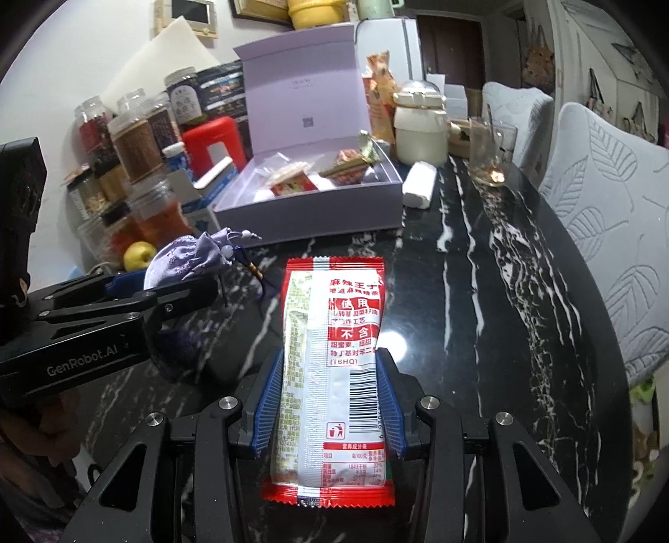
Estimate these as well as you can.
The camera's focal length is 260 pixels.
Under 10 in from the camera, the surface at [218, 395]? Return a boolean.
true

The white roll at [418, 188] to the red-and-white snack packet at [330, 368], how far?
11.4 in

How far does the white roll at [418, 188] lie from the point of view of this shot?
12.5 in

